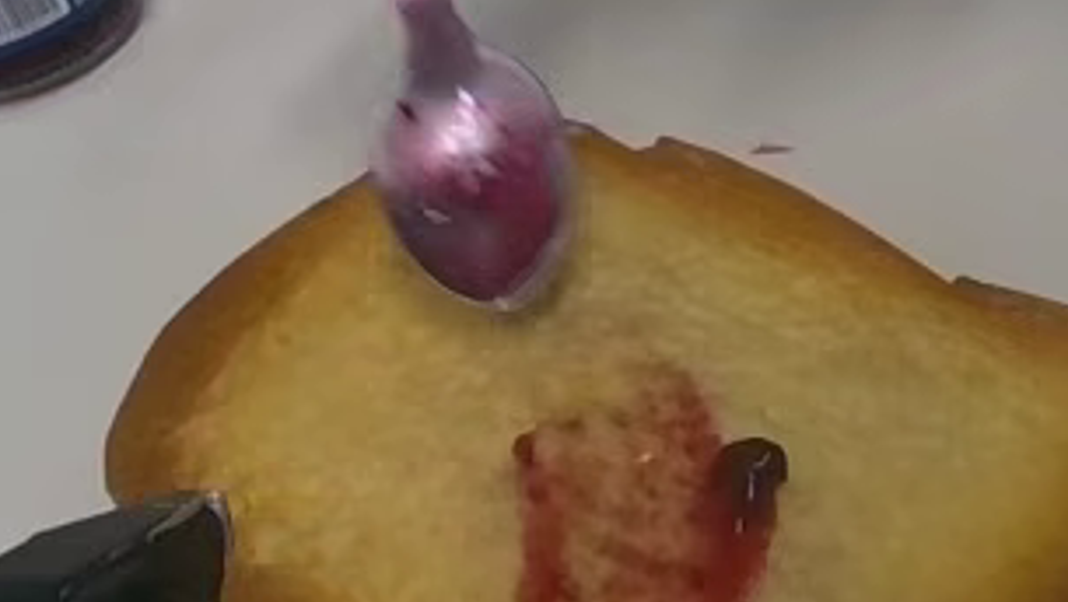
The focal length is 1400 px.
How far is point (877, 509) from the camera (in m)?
0.173
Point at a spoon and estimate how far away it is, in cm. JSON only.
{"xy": [470, 152], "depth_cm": 19.2}
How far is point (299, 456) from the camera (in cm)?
19.3
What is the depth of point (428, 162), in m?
0.193
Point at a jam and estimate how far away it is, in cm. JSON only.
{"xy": [649, 519], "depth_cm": 17.6}
